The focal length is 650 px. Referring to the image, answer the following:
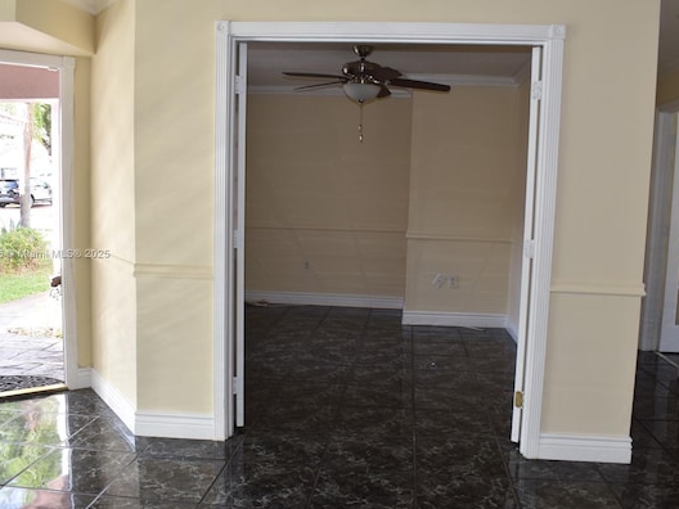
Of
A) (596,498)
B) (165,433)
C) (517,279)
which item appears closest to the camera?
(596,498)

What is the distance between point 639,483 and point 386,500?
1.16 meters

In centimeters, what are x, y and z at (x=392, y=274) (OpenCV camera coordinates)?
(57, 21, 691)

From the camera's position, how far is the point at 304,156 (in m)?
6.86

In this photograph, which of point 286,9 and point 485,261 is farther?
point 485,261

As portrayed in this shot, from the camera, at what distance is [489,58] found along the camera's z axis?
504cm

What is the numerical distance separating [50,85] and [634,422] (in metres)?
3.88

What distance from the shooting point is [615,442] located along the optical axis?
309cm

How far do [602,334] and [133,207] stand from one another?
237 centimetres

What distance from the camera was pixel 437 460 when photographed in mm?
3075

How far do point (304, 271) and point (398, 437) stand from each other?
3.84m

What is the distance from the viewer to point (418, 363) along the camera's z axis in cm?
479

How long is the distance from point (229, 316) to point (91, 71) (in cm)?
172

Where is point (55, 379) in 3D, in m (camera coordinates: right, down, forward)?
(-1.78, 0.79, 4.11)

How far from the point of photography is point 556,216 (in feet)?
9.86

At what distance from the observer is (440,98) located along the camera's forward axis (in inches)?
231

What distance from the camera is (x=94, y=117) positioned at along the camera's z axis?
3.75 meters

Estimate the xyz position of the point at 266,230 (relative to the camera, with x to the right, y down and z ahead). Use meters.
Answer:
(-0.79, -0.26, 7.06)

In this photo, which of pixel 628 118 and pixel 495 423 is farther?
pixel 495 423

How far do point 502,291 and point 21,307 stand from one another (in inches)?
158

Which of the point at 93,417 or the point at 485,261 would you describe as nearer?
the point at 93,417

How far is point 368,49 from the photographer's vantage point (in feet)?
13.9

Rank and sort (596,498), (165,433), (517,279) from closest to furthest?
(596,498)
(165,433)
(517,279)
